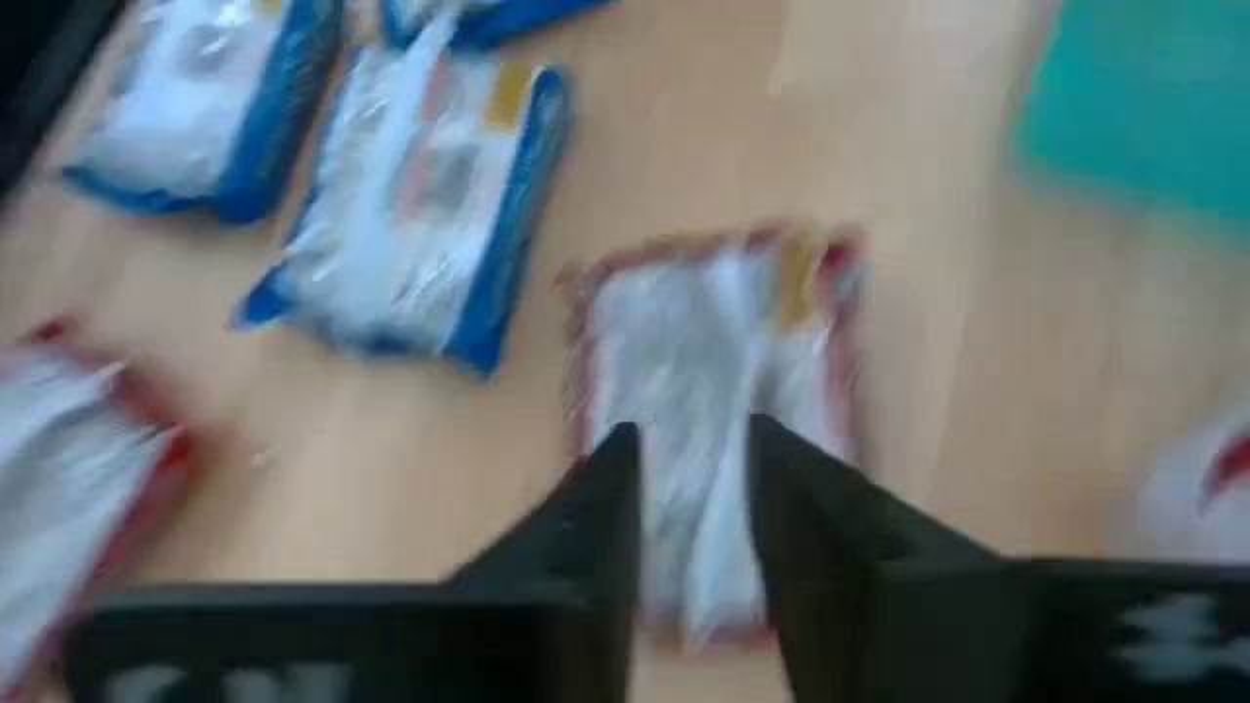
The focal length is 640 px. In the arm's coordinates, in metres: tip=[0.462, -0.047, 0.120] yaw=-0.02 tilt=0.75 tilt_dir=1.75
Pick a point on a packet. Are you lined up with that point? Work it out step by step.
Packet: at (188, 145)
Spot straight below the gripper: (715, 523)
Error right in the picture ≈ -0.222 m
Error up in the picture ≈ 0.162 m
Picture right, in the arm's axes = (cos(yaw), sin(yaw)) = (cos(-0.02), sin(-0.02)) = (1.000, -0.020)
Picture up, in the arm's axes = (-sin(yaw), cos(yaw)) = (0.020, 1.000)
Move = error right × picture right + error up × picture up = -0.222 × (1.000, -0.020) + 0.162 × (0.020, 1.000) = (-0.219, 0.166) m
New position = tip + move = (0.462, -0.047) + (-0.219, 0.166) = (0.243, 0.119) m
Distance to move = √((-0.219)² + 0.166²) = 0.275 m
Lined up (within 0.02 m)? 0.275 ≥ 0.02, so no
